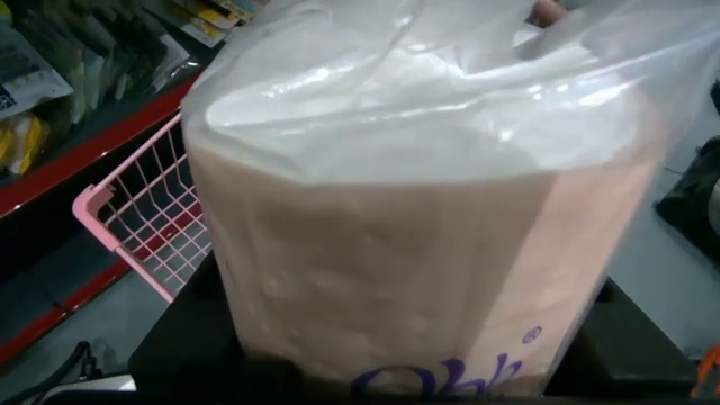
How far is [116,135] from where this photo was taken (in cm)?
70.6

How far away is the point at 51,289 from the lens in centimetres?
93.1

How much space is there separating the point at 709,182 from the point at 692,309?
472 millimetres

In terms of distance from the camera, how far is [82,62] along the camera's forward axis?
66.1 cm

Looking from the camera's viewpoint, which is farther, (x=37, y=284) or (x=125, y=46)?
(x=37, y=284)

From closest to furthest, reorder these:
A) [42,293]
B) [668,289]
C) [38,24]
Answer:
[38,24], [42,293], [668,289]

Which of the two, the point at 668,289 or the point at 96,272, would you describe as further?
the point at 668,289

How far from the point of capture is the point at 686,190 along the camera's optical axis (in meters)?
1.39

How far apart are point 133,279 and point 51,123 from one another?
0.55m

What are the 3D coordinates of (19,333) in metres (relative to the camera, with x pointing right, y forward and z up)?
(-0.826, 0.900, -0.318)

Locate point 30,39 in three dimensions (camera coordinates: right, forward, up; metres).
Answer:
(-0.575, 0.646, 0.289)

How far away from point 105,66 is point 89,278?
1.897ft

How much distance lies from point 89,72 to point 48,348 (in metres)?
0.75

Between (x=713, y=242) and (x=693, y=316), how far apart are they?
29.3 centimetres

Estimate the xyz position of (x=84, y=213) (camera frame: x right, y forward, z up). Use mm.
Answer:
(-307, 413, -11)

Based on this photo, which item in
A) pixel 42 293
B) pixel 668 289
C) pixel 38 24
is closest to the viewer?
pixel 38 24

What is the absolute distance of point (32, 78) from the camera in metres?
0.59

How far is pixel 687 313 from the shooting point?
1318 millimetres

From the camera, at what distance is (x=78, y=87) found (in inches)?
25.45

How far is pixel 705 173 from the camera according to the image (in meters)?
1.40

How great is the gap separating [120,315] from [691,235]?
1995 mm

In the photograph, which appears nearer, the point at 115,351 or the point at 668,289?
the point at 115,351

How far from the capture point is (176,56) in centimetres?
74.4
